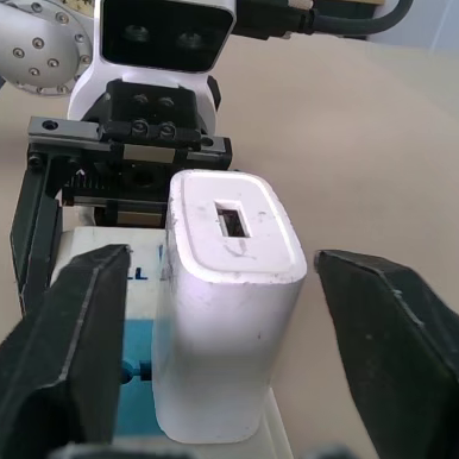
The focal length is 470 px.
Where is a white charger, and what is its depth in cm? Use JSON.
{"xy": [224, 301], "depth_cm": 8.3}
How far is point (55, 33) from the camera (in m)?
0.227
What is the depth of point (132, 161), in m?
0.170
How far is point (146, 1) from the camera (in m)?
0.137
